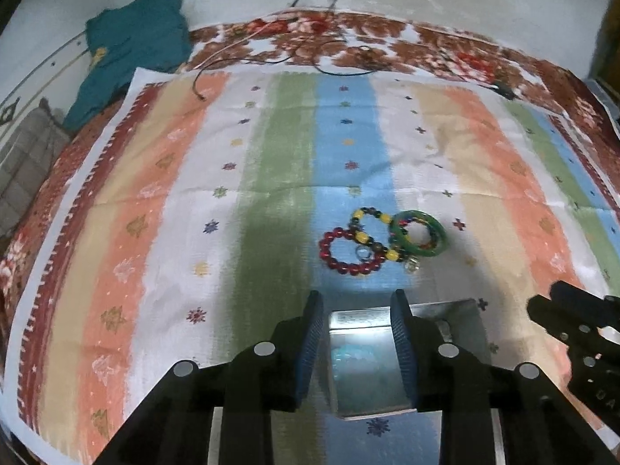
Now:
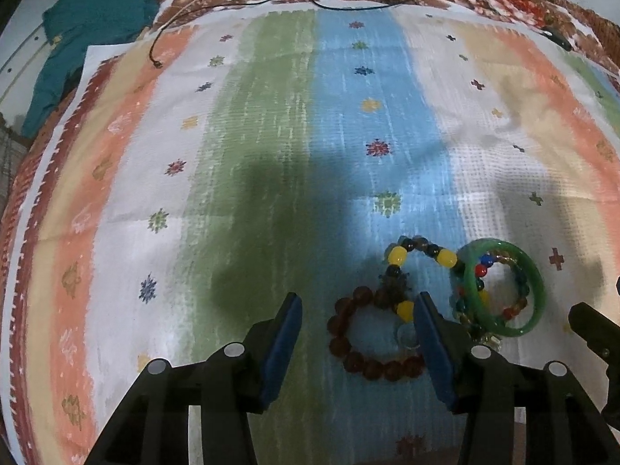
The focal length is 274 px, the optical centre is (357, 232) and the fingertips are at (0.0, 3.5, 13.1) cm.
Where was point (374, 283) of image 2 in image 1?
[345, 226]
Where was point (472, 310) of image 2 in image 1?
[400, 243]
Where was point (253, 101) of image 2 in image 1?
[278, 134]
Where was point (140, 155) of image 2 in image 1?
[200, 156]
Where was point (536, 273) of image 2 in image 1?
[442, 229]
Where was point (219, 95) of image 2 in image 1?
[255, 128]
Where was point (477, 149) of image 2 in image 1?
[409, 166]
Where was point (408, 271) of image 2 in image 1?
[364, 224]
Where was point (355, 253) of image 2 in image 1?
[335, 213]
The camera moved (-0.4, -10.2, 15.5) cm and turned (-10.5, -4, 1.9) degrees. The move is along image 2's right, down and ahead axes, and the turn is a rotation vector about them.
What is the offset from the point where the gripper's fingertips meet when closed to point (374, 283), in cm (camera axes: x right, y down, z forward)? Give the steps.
In image 1: (345, 226)
Lens distortion: small
With the camera's turn undone = (345, 226) rotated by (10.5, 4, -1.9) degrees = (363, 175)
Shift in y = 175 - 283 = -108 px
Pixels from centre = 175 - 232 = -57 px
Depth = (focal length * move down - pixels from centre * move ahead) / shift = (274 * (-10.2) - (-57) * 15.5) / (-108) = (-2794.8 - (-883.5)) / (-108) = -1911.3 / (-108) = 17.7 cm
Right of the camera = (x - centre x) * depth / focal length = (374 - 357) * 17.7 / 274 = 1.1 cm
Down from the camera = (y - centre y) * depth / focal length = (283 - 232) * 17.7 / 274 = 3.3 cm
Offset = (right, down, depth) - fingertips = (1.1, 3.3, 17.7) - (0.0, 3.5, 13.1) = (1.1, -0.2, 4.6) cm
Between the fingers? no
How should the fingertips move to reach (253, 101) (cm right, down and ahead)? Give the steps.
In image 1: (278, 134)
Lens distortion: too large to triangulate
Estimated depth ≈ 24.1 cm
Right of the camera ≈ -10.6 cm
Down from the camera ≈ -13.4 cm
Offset = (right, down, depth) - fingertips = (-10.6, -13.4, 24.1) - (0.0, 3.5, 13.1) = (-10.6, -16.9, 11.0) cm
Between the fingers? no
